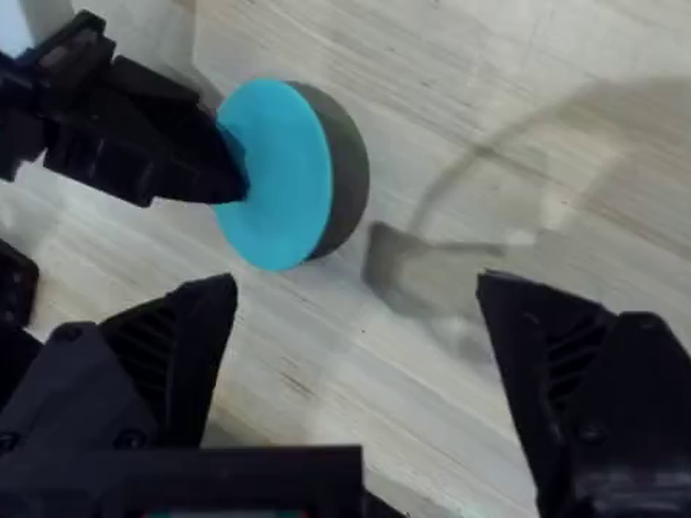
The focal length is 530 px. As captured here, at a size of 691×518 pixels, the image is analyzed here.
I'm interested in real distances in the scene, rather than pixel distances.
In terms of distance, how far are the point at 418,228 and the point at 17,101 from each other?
216 millimetres

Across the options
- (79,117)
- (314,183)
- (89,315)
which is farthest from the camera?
(89,315)

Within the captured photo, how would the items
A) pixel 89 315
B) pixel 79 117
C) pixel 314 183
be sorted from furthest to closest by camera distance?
pixel 89 315 > pixel 314 183 > pixel 79 117

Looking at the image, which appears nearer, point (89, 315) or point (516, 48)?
point (516, 48)

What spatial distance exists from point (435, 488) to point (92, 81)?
0.324 m

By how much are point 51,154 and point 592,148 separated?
0.278 m

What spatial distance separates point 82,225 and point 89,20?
0.172 meters

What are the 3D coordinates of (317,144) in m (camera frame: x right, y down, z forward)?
(-0.017, -0.068, 0.312)

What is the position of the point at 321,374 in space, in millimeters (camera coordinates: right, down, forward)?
(-17, 81, 368)

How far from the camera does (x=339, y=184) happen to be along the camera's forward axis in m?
0.328

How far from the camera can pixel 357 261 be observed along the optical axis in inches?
13.24

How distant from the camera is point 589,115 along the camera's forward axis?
267 mm

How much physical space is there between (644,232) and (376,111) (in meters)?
0.160

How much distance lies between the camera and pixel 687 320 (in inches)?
10.75

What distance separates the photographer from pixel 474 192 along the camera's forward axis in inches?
11.74

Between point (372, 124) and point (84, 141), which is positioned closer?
point (84, 141)

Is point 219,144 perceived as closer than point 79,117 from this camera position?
No

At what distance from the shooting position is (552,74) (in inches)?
10.57

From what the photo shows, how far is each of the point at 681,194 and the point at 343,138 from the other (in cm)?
18.4

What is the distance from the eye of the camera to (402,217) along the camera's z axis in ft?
1.043

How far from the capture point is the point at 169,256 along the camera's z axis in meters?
0.393

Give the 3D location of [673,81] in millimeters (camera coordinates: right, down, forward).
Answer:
(158, -86, 250)

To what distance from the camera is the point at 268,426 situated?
0.397 m
